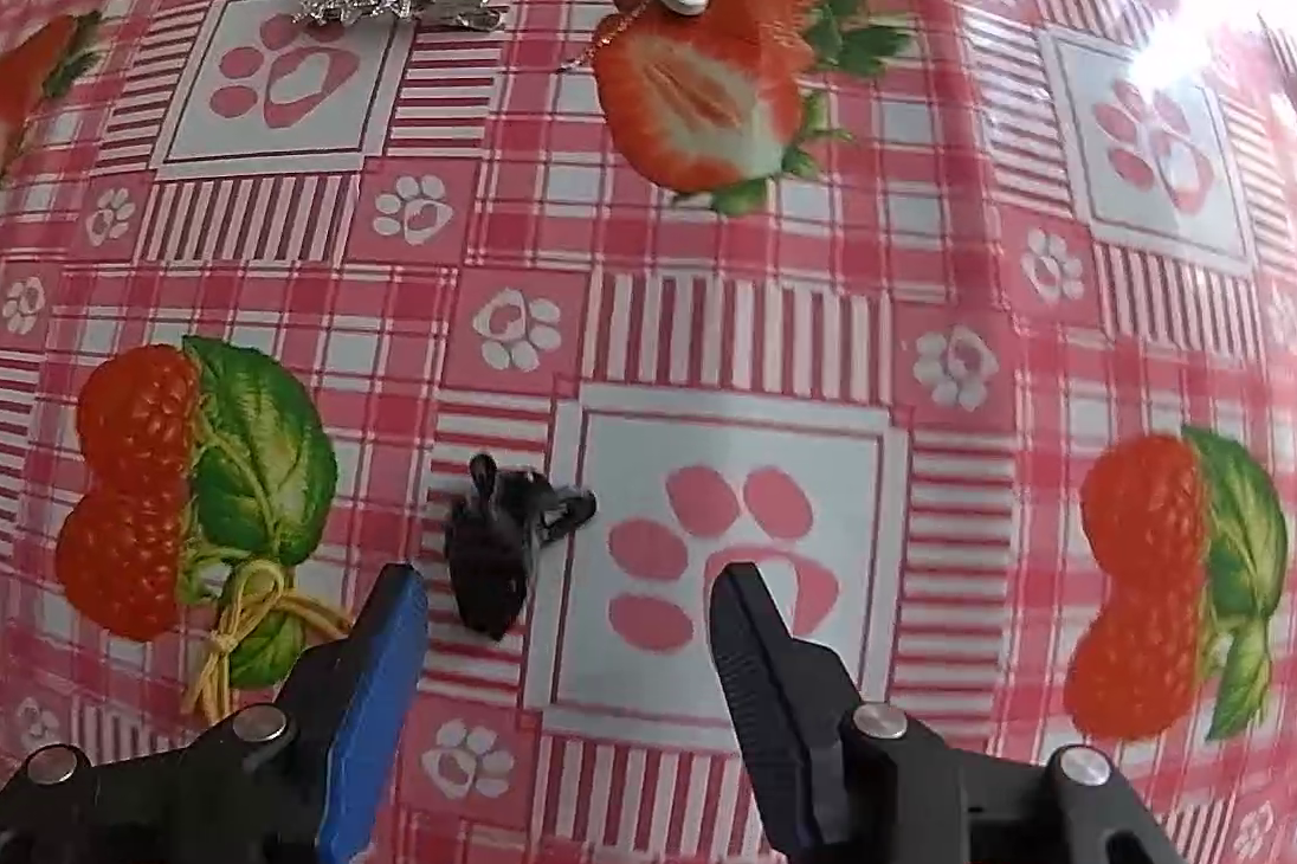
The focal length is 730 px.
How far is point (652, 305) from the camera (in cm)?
15.4
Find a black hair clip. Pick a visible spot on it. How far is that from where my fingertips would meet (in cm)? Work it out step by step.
Where the fingertips would meet: pixel (570, 602), depth ≈ 12.9 cm
Black hair clip: pixel (496, 530), depth ≈ 14.0 cm
Forward = object depth - fingertip depth = 14.0 - 12.9 = 1.1 cm
Right of the fingertips ≈ -1.4 cm
Down from the fingertips ≈ -1.1 cm
Distance = sqrt(forward^2 + right^2 + down^2) = sqrt(1.1^2 + (-1.4)^2 + (-1.1)^2) = 2.1 cm
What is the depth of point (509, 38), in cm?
17.3
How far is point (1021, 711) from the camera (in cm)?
12.7
